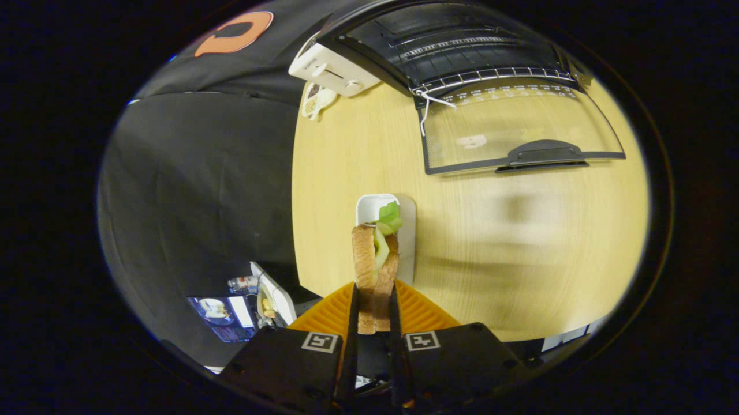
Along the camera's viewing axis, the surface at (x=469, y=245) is 20.5 centimetres out.
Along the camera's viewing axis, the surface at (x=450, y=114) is 20.7 centimetres out.
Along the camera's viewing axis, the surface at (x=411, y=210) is 24.2 centimetres out.
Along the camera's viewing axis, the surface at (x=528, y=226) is 15.9 centimetres out.
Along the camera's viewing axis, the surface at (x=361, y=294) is 12.1 centimetres out.
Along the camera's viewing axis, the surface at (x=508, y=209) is 17.7 centimetres out.
